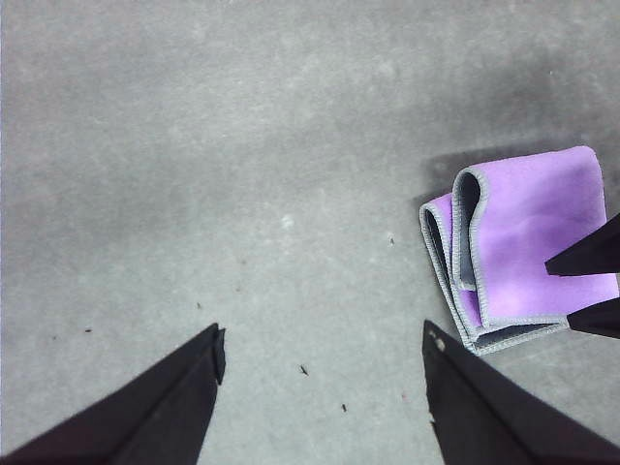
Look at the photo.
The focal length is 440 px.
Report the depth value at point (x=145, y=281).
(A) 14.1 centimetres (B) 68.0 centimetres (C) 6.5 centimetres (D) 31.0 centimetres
D
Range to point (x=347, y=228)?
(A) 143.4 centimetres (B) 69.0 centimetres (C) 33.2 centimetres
C
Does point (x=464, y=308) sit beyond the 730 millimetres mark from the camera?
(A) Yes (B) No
B
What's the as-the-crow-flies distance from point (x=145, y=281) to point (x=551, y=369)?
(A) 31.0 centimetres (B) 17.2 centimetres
A
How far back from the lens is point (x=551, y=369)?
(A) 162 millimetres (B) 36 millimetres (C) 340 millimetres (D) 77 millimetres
C
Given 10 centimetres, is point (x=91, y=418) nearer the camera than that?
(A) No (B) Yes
B
